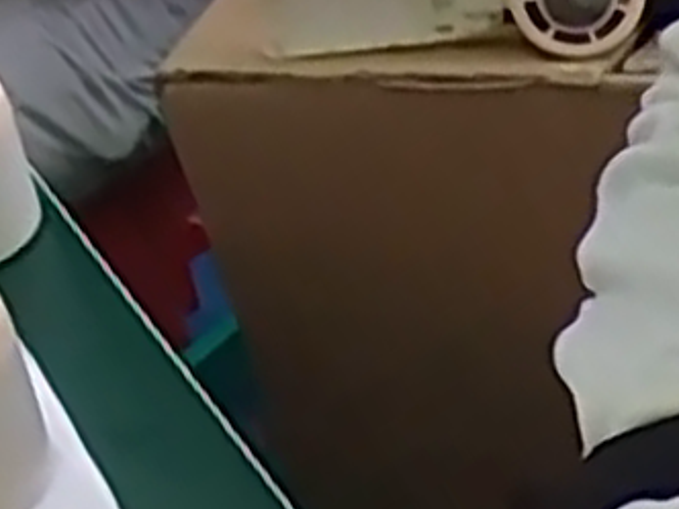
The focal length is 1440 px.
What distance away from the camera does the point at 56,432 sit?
41.7cm

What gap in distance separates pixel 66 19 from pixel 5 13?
6.5 centimetres

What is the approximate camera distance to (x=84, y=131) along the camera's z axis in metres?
0.976

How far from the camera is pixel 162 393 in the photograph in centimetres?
44.3

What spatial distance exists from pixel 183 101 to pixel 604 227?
0.303 metres

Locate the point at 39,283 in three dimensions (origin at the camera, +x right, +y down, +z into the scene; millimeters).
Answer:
(-98, 9, 494)

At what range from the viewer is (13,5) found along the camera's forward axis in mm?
1018

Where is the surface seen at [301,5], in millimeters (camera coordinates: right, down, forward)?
(-16, -107, 618)

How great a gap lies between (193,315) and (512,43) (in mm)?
999

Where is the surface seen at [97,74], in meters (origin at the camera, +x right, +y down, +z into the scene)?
(-0.157, -0.118, 0.961)

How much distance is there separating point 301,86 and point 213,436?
258 millimetres

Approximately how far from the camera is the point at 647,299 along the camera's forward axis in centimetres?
33.7

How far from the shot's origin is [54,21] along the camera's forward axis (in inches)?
38.60

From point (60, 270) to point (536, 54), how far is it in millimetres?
215

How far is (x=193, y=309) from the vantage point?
1561 millimetres

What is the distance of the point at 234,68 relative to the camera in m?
0.625

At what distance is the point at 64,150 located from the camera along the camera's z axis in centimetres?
97.1
